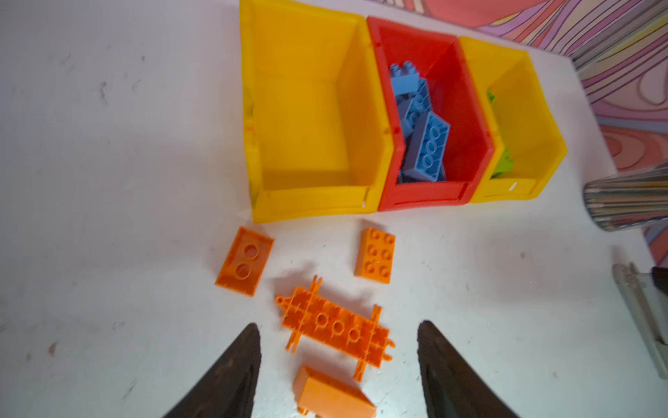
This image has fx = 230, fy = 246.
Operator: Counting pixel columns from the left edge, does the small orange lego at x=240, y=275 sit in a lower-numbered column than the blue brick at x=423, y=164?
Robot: yes
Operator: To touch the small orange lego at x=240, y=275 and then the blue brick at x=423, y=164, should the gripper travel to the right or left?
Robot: right
